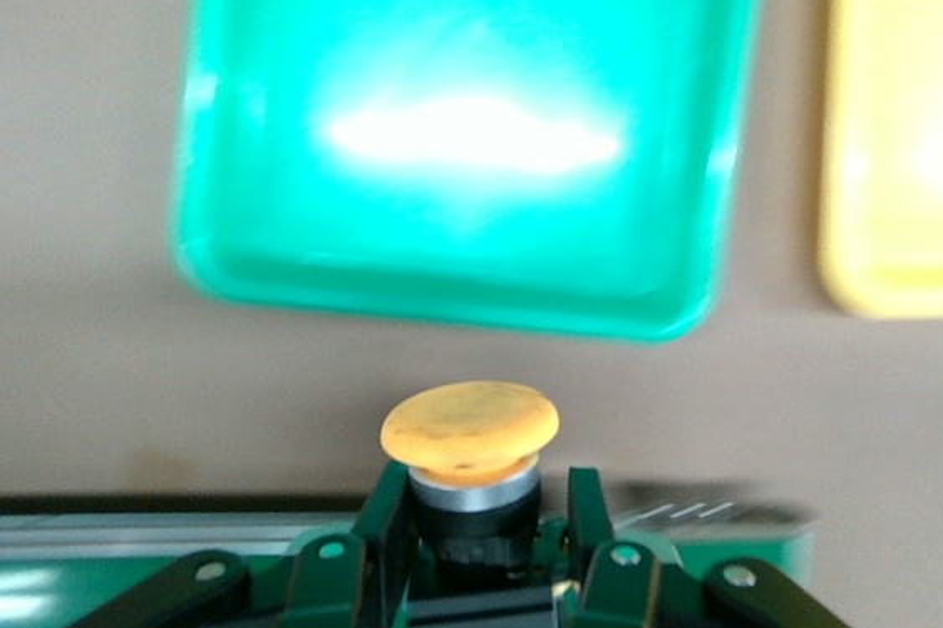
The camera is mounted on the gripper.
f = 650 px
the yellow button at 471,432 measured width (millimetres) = 40
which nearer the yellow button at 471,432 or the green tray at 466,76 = yellow button
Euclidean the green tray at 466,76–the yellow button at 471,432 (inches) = 9
